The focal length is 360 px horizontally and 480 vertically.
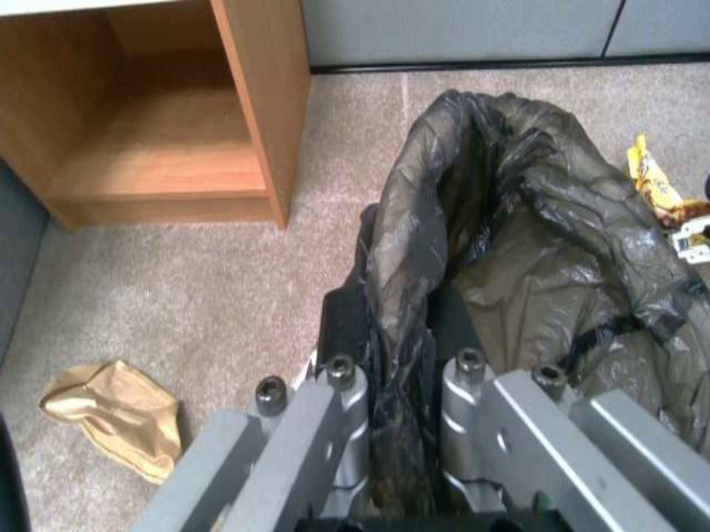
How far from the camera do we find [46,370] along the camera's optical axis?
20.66 inches

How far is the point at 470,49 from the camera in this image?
0.706 m

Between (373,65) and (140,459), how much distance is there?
65.6 centimetres

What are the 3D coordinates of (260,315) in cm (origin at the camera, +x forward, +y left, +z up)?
(53.3, 13.5, -5.1)

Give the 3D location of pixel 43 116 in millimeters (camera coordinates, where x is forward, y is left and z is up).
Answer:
(577, 496, 185)

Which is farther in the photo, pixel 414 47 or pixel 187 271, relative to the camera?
pixel 414 47

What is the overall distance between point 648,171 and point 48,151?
0.942m

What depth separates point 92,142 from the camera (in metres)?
0.630

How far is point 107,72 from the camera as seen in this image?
700 millimetres

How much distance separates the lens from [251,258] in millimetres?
579

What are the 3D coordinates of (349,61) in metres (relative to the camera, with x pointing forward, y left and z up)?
(0.751, 0.007, 0.325)

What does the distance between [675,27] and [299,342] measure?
0.773 meters

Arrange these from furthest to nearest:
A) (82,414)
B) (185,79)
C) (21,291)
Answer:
1. (185,79)
2. (21,291)
3. (82,414)

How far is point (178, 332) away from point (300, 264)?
193 mm

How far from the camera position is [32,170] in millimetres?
566

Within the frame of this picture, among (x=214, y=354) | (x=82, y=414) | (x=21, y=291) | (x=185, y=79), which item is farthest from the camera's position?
(x=185, y=79)

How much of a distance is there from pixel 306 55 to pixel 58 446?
2.100ft

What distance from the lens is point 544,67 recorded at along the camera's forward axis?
70.9cm

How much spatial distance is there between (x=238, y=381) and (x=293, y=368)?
0.075 meters

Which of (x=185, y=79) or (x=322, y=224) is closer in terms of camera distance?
(x=322, y=224)

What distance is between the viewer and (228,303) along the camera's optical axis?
54.6 cm

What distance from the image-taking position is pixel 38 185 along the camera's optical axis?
57.6cm

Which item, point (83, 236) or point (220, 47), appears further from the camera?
point (220, 47)
